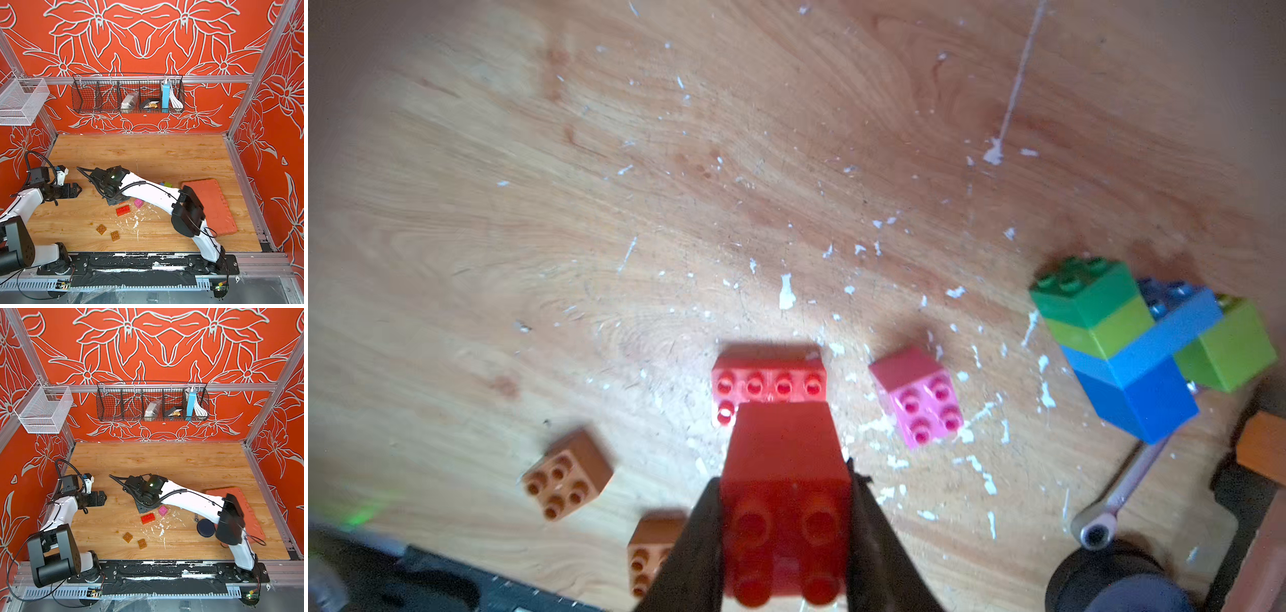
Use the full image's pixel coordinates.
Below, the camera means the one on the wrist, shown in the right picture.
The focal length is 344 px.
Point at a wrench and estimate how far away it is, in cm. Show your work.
Location: (1122, 492)
Edge pixels: (1080, 544), (1166, 443)
Size in the image = √((1166 − 1080)² + (544 − 443)²) = 133 px
Physical size ≈ 8.2 cm
Distance = focal length × physical size / size in the image = 344 × 8.2 / 133 = 21.2 cm
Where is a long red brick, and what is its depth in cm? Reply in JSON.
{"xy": [769, 376], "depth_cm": 19.2}
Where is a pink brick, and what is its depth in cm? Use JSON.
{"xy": [916, 402], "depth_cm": 17.2}
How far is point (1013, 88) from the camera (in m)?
0.190
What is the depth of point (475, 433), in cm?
20.4
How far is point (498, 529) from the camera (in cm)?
21.4
